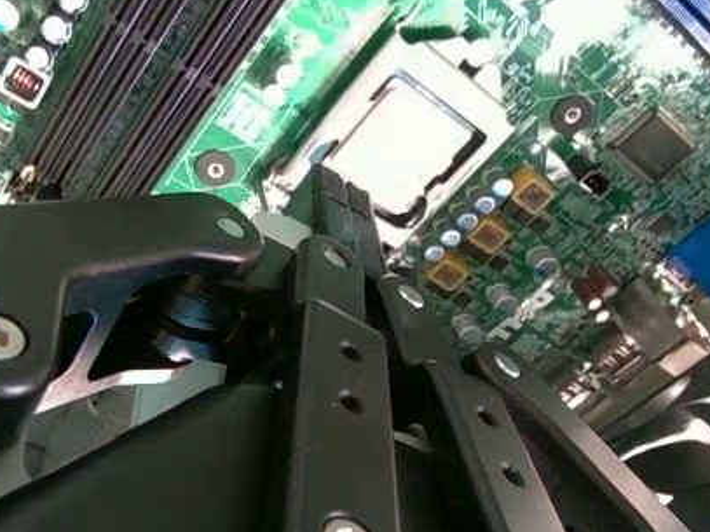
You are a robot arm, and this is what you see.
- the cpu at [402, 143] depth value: 20.2 cm
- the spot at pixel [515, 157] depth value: 21.7 cm
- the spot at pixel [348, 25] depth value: 18.7 cm
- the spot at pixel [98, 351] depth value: 9.9 cm
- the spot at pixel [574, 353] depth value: 26.9 cm
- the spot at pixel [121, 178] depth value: 19.7 cm
